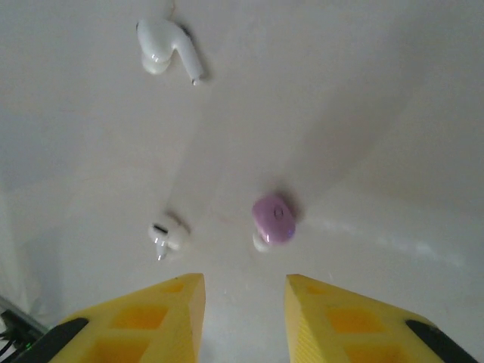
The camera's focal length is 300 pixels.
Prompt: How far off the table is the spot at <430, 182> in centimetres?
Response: 0.0 cm.

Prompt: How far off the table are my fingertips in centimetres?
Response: 4.6 cm.

